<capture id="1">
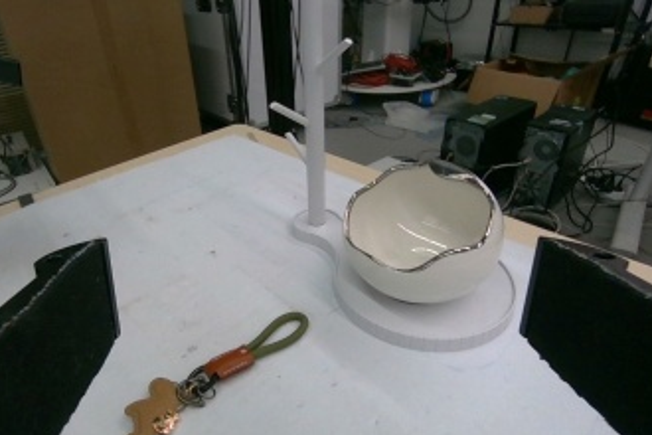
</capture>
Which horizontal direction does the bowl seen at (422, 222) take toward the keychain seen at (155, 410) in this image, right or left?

left

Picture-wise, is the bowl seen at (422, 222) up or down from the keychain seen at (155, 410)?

up

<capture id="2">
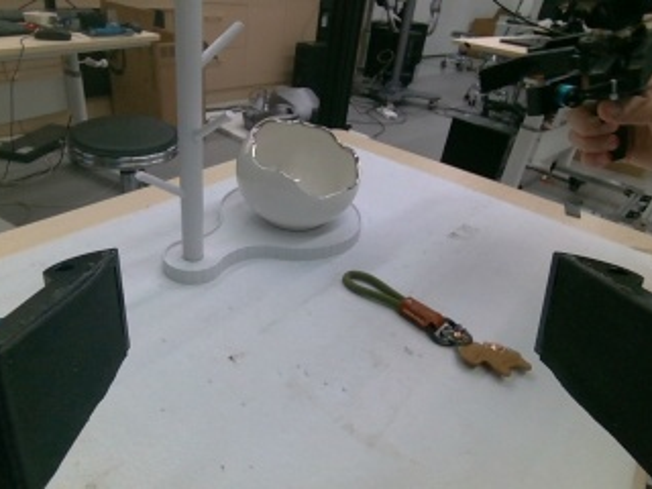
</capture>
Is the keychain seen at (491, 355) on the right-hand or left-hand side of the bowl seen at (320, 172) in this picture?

right

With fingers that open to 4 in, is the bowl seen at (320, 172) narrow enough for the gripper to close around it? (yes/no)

No

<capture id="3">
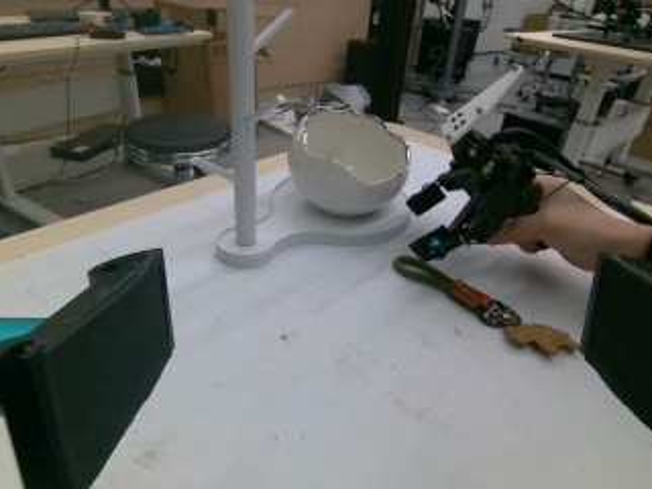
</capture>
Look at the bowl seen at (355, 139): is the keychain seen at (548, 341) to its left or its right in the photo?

right

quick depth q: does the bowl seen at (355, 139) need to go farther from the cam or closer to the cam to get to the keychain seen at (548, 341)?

closer

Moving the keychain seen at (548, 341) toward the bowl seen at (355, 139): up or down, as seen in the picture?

up

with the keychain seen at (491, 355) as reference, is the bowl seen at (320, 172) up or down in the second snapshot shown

up

